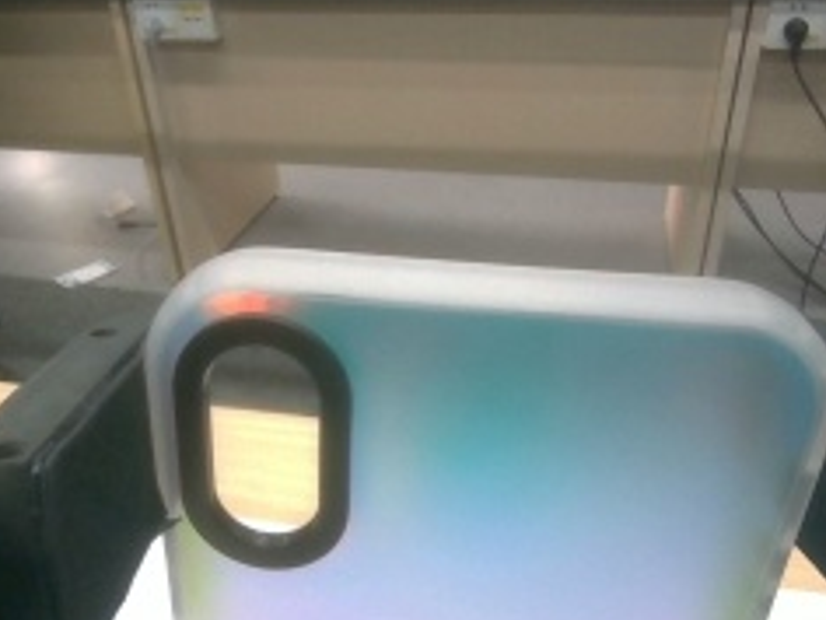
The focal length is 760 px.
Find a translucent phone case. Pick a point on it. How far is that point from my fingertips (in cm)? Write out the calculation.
Where the fingertips would meet: pixel (455, 343), depth ≈ 11.2 cm
Translucent phone case: pixel (579, 425), depth ≈ 6.9 cm
Forward = object depth − fingertip depth = 6.9 − 11.2 = -4.3 cm
Right of the fingertips ≈ 0.8 cm
Down from the fingertips ≈ 0.5 cm
Straight-line distance = √(forward² + right² + down²) = √((-4.3)² + 0.8² + 0.5²) = 4.4 cm
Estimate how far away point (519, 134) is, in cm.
155.0
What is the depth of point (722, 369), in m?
0.066
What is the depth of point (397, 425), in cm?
7.0
